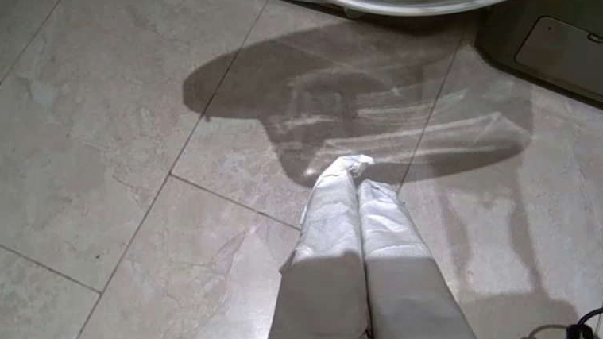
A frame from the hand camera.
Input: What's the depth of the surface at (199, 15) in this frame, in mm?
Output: 911
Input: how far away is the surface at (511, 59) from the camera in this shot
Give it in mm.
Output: 813
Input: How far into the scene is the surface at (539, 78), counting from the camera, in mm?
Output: 825
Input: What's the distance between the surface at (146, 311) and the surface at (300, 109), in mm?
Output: 387
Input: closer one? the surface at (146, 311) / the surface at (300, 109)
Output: surface at (146, 311)
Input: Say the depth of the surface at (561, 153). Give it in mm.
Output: 801
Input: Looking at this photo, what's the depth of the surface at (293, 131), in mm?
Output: 824
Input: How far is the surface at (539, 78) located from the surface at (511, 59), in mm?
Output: 60
